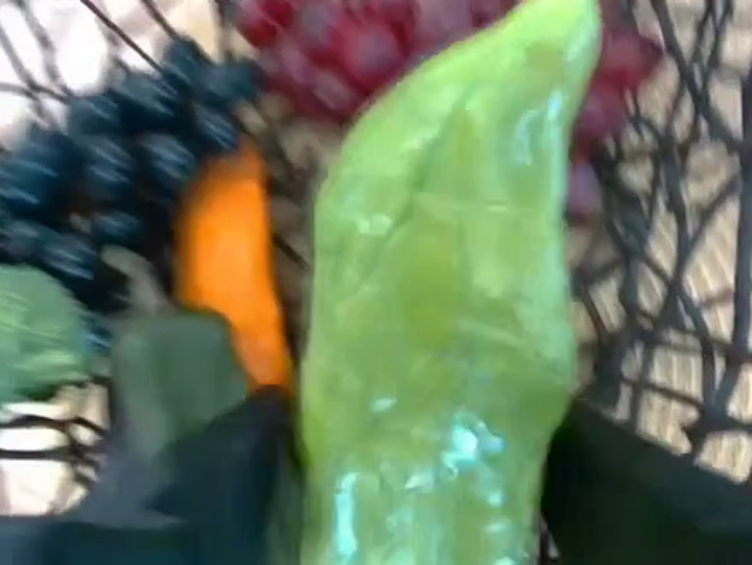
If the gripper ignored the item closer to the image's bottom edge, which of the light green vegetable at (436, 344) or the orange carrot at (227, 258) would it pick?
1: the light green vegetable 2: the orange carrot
2

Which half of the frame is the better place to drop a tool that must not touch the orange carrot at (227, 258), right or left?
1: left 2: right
2

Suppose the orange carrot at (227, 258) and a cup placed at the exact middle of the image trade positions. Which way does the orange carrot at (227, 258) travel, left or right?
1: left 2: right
2

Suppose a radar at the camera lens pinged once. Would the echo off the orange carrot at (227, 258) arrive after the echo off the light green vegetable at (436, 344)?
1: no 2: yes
2

